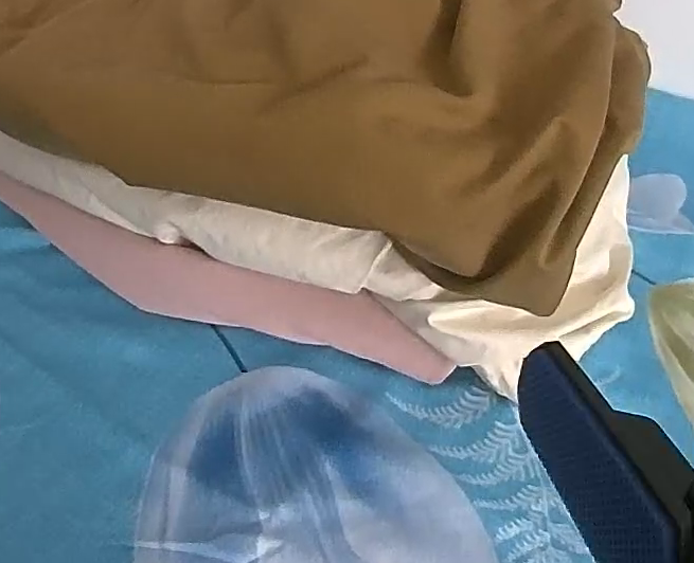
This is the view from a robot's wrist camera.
I want to know how far the surface at (352, 472) is from the camera.
Answer:
It's roughly 8.9 inches from the lens.
What distance is the surface at (684, 239) from the camera at?
Answer:
The surface at (684, 239) sits about 12.2 inches away.
is the surface at (594, 543) behind the surface at (366, 23) depth-wise
Answer:
nope
So how far away from us is the surface at (479, 233) in this picture?
Answer:
Roughly 7.9 inches.
What distance is the surface at (473, 536) from the camera at?
Answer:
I'd say 8.0 inches.
please estimate depth for the surface at (286, 0)
Answer:
About 9.2 inches.
